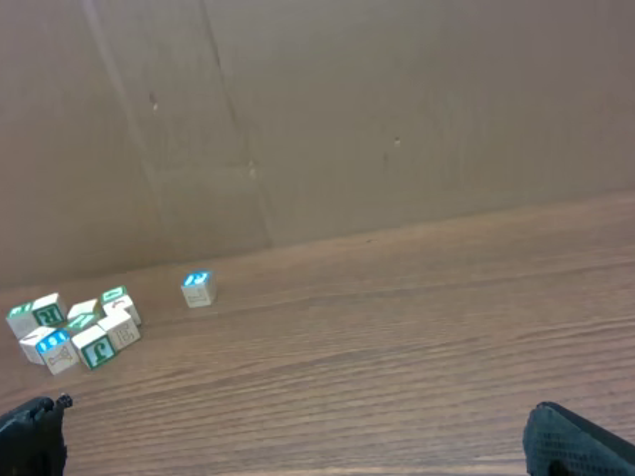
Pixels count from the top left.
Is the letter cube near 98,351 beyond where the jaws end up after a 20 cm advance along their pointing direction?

yes

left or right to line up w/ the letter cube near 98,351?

Going by the photo, left.

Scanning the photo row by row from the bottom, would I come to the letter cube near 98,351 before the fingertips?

No.

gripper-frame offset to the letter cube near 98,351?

Move 21.8 cm left, 22.1 cm down and 32.3 cm forward.

